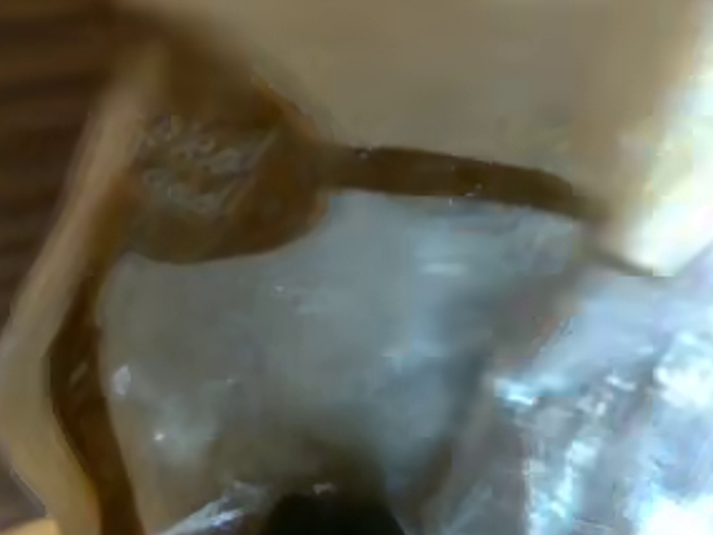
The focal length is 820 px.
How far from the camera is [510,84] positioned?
7.6 centimetres

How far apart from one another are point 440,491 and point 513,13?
5.4 centimetres

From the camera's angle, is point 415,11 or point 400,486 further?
point 400,486

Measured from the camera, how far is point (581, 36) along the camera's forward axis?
0.07 m

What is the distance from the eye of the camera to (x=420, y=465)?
9.3cm

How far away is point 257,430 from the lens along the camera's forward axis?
0.296 feet

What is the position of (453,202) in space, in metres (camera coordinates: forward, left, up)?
(0.081, -0.010, 0.007)

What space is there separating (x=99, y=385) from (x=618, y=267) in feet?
0.19

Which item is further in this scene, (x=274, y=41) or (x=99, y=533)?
(x=99, y=533)

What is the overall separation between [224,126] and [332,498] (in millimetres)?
43

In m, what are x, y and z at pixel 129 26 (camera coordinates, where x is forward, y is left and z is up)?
(0.073, 0.021, 0.022)

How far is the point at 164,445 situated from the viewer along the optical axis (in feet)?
0.30

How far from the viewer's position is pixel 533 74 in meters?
0.08

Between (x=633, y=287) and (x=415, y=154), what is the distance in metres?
0.03

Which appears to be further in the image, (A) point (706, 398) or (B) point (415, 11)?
(A) point (706, 398)

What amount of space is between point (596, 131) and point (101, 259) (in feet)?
0.17

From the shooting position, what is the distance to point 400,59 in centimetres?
7.4

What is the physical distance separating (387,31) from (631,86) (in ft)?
0.08

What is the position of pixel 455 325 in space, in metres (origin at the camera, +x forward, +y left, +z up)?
(0.087, -0.010, -0.006)

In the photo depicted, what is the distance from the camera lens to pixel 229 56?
0.07 metres

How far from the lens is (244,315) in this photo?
3.35 inches
